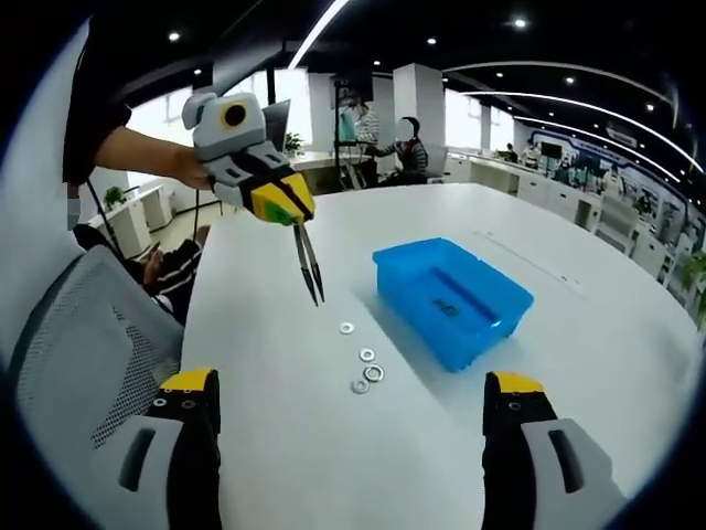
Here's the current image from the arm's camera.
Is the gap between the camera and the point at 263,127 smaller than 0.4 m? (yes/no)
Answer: yes
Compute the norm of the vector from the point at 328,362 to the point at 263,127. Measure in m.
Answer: about 0.251 m
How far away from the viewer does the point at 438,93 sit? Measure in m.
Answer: about 3.309 m
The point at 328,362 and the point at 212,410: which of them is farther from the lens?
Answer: the point at 328,362
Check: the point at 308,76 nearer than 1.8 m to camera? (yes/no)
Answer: no
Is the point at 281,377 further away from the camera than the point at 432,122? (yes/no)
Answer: no
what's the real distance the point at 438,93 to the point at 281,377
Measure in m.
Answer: about 4.969 m
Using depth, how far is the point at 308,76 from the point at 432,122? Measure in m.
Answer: about 2.519 m
